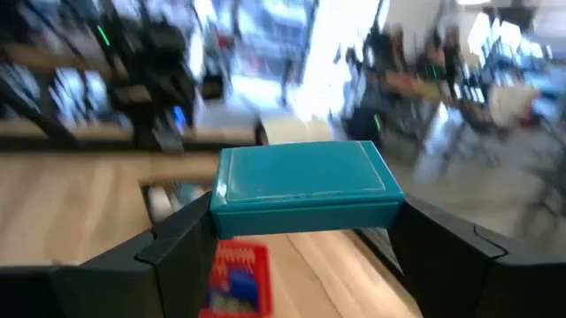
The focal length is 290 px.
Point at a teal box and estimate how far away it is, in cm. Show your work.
Pixel: (309, 186)
Edges: (213, 194), (395, 181)
Apparent span = √((395 − 213)² + (194 − 181)²) = 182 px
Physical span ≈ 6.2 cm
Depth = focal length × physical span / apparent span = 290 × 6.2 / 182 = 9.9 cm
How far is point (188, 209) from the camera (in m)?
0.088
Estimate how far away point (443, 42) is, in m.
3.406
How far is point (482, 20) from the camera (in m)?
3.182
